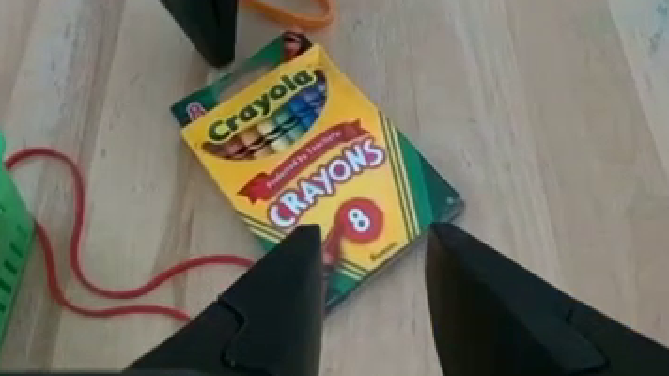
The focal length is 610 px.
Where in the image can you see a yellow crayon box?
(307,160)

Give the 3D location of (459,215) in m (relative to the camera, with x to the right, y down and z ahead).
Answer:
(0.048, 0.010, 0.237)

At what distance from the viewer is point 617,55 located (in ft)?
0.878

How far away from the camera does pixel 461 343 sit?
89 mm

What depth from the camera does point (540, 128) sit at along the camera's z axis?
253mm

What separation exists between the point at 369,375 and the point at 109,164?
0.137m

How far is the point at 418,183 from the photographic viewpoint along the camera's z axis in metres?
0.233

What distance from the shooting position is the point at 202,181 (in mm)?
249

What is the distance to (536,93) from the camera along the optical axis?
10.28 inches

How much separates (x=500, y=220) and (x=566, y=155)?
41mm

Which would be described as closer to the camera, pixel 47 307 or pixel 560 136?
pixel 47 307

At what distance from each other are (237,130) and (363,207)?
2.42 inches

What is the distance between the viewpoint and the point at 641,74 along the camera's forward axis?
263 mm

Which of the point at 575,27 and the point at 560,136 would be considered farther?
the point at 575,27

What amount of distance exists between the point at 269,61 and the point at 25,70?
12.0 centimetres

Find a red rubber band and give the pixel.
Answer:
(76,254)

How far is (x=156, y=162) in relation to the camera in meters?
0.255

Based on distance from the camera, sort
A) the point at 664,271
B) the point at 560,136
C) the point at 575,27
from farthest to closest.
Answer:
the point at 575,27
the point at 560,136
the point at 664,271

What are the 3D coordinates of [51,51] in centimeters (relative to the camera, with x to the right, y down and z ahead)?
(-13.8, -6.6, 28.5)
